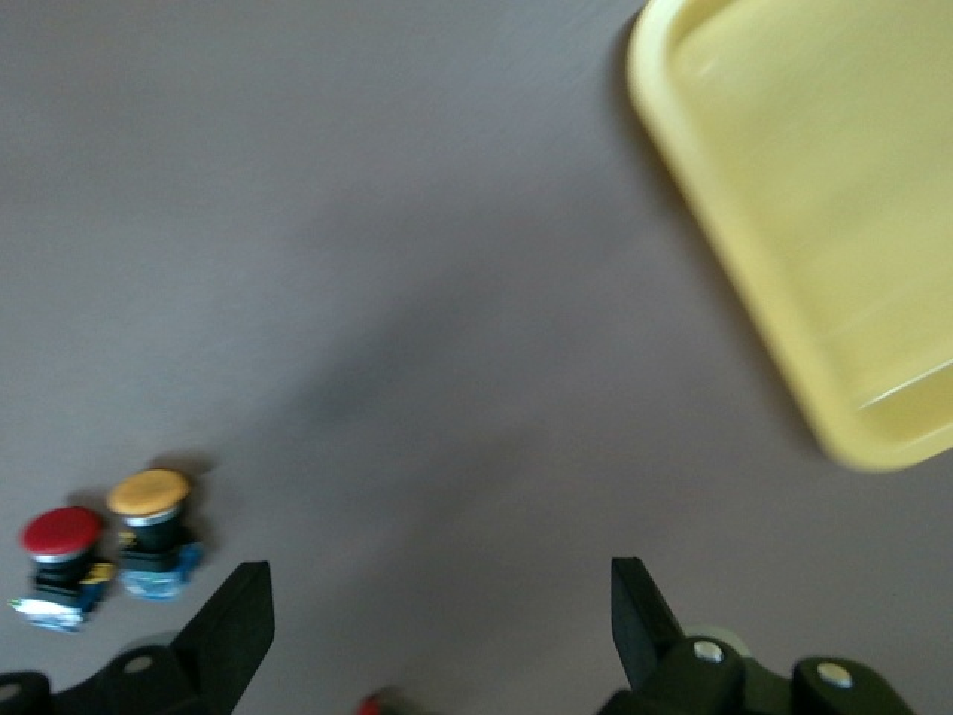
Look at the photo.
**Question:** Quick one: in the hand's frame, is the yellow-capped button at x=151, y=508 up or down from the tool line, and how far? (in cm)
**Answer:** Down: 4.7 cm.

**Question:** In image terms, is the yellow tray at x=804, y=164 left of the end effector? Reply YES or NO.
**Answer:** NO.

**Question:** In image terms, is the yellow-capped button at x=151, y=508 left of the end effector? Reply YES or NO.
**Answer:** YES.

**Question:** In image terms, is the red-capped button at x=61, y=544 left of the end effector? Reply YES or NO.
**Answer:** YES.

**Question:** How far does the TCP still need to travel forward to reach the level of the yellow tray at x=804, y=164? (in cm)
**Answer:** Approx. 12.4 cm.

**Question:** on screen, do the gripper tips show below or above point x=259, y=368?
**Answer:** Below.

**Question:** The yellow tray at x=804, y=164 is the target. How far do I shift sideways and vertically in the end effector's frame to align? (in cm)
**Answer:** Right: 16.7 cm and up: 13.9 cm.

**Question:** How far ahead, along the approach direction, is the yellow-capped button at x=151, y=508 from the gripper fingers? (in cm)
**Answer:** Approx. 16.8 cm.

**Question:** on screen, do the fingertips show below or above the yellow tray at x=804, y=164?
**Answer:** Below.

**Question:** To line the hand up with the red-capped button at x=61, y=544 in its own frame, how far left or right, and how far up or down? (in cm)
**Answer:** Left: 24.2 cm and down: 7.3 cm.

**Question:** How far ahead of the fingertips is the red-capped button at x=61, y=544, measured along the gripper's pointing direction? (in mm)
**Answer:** Approx. 178 mm.

